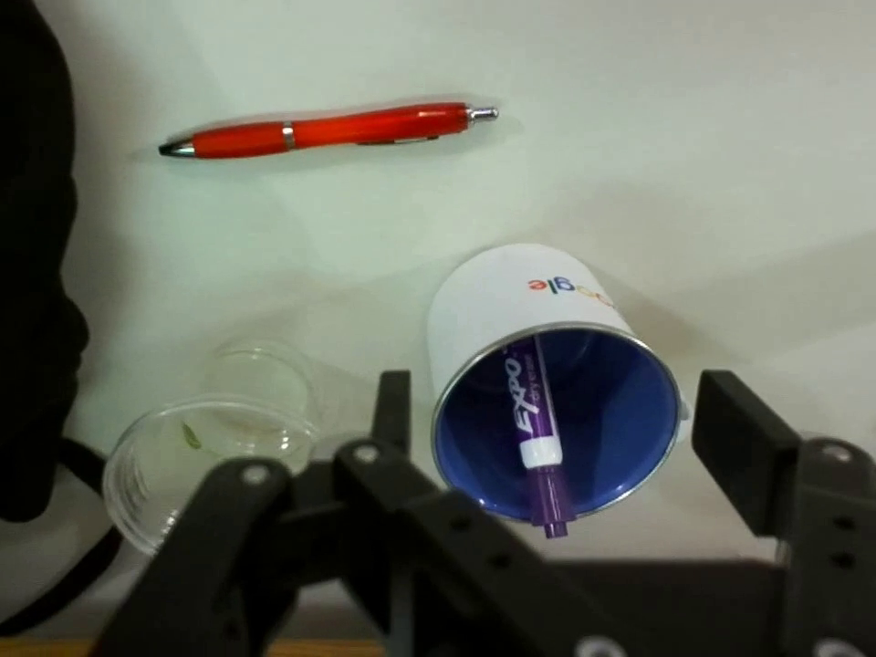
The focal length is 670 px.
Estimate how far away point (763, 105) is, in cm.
28.6
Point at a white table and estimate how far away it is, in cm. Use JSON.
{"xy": [706, 109], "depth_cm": 28.6}
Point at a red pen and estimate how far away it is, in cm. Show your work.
Position in the image: (333, 131)
Endpoints: (160, 150), (496, 114)
Size in the image = sqrt((496 - 160)^2 + (150 - 114)^2) = 338 px
True size ≈ 13.7 cm
Depth = focal length * true size / size in the image = 670 * 13.7 / 338 = 27.2 cm
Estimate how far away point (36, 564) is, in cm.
38.4
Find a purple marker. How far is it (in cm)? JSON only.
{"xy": [538, 402], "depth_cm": 28.9}
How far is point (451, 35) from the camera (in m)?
0.263
